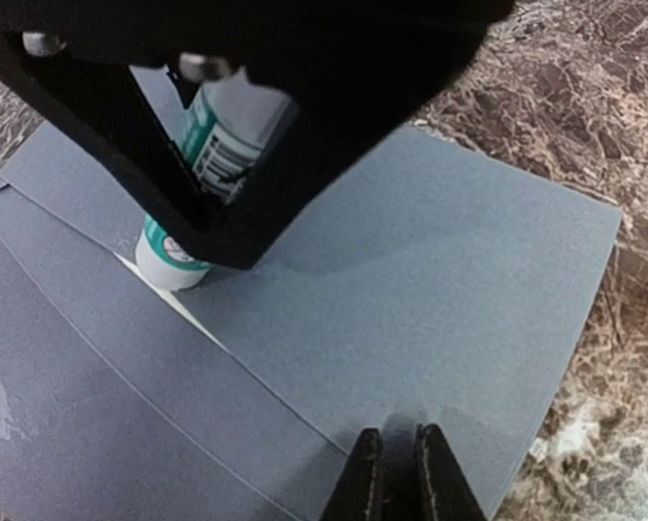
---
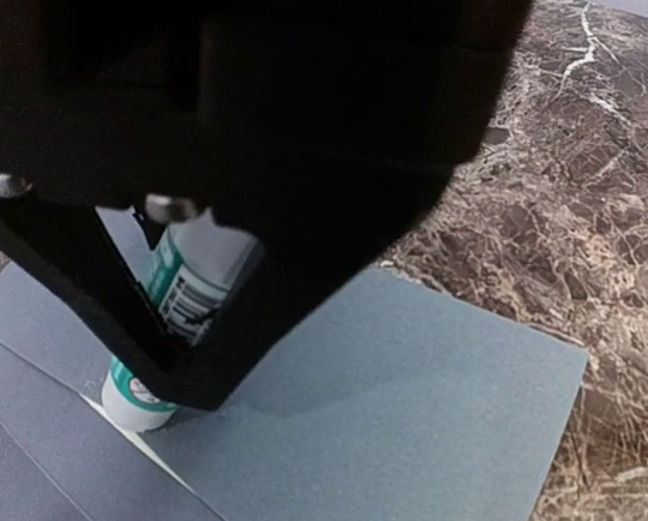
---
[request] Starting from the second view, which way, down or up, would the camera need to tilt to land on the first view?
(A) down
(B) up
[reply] A
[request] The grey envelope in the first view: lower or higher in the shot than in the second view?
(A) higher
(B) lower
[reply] A
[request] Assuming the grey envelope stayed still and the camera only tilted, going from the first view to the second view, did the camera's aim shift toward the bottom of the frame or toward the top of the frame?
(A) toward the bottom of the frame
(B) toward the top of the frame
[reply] B
